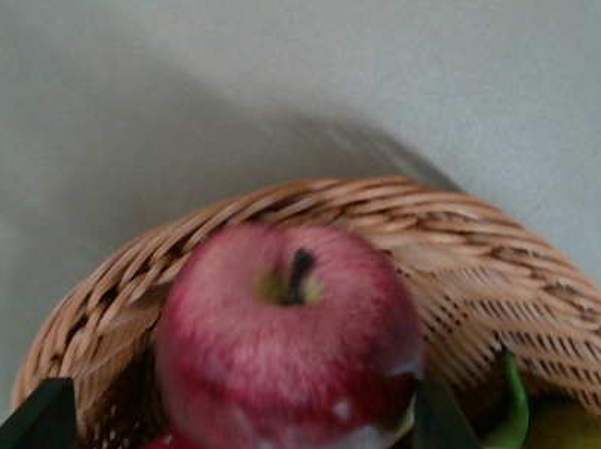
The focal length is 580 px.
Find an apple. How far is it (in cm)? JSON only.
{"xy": [291, 344], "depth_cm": 13.7}
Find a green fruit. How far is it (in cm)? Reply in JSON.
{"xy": [567, 437], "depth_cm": 25.0}
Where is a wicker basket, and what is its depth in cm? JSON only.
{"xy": [491, 286], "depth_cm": 22.4}
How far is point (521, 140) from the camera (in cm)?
24.9
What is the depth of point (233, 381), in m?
0.136
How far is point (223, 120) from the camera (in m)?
0.237
